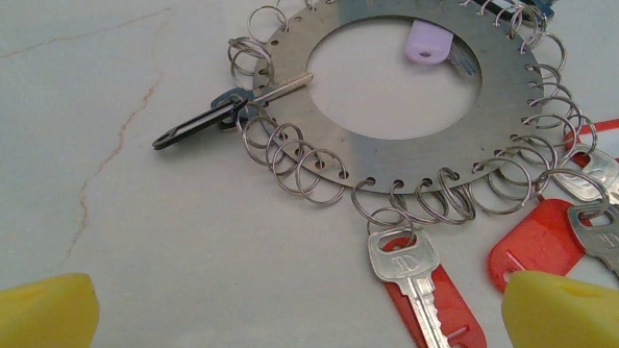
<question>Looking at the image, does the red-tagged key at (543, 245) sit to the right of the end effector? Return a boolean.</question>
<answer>True</answer>
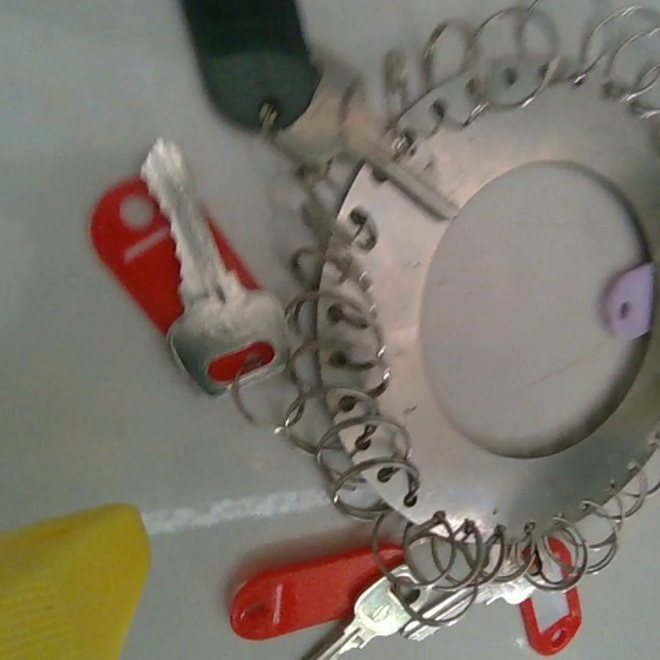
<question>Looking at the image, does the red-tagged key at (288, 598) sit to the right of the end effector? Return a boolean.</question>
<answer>False</answer>
